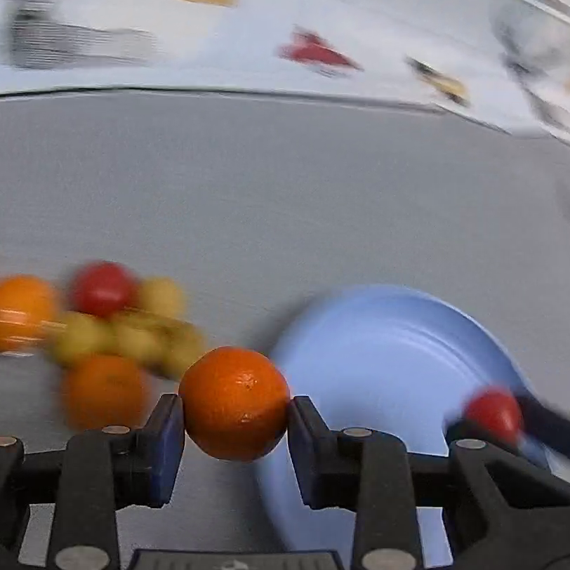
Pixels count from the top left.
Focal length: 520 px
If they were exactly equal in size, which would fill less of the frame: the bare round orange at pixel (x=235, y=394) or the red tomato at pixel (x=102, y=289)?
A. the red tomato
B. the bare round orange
A
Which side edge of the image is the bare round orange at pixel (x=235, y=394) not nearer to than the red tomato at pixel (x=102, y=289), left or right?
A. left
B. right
A
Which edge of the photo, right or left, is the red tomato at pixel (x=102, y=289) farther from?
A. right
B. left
A
